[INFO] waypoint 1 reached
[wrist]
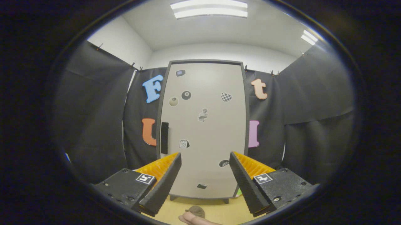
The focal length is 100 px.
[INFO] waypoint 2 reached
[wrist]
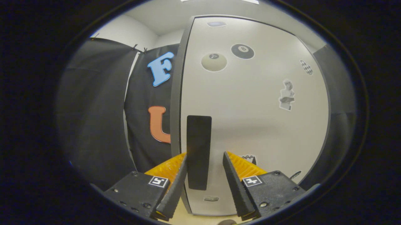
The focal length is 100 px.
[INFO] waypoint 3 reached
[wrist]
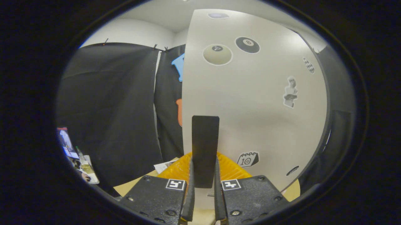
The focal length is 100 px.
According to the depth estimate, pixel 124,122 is 73 cm from the camera.
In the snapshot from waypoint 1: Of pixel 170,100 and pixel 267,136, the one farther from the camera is pixel 267,136.
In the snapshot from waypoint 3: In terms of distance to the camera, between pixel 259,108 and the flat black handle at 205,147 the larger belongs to pixel 259,108.
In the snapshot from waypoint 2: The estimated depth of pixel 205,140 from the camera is 13 cm.
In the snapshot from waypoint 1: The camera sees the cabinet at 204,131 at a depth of 39 cm.
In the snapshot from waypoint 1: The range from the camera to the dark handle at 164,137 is 37 cm.
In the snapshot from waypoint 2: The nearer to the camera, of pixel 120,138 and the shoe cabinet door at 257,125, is the shoe cabinet door at 257,125.
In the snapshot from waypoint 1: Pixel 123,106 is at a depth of 95 cm.
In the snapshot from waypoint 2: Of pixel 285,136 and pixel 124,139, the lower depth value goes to pixel 285,136.
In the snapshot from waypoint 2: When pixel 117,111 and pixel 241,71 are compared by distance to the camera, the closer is pixel 241,71.
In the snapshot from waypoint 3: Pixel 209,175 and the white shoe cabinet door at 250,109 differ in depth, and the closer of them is pixel 209,175.
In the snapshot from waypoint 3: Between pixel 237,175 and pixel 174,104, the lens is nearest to pixel 237,175.
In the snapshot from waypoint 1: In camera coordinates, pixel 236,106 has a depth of 40 cm.
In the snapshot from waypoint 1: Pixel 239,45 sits 129 cm from the camera.
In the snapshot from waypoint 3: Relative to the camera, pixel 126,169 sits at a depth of 67 cm.
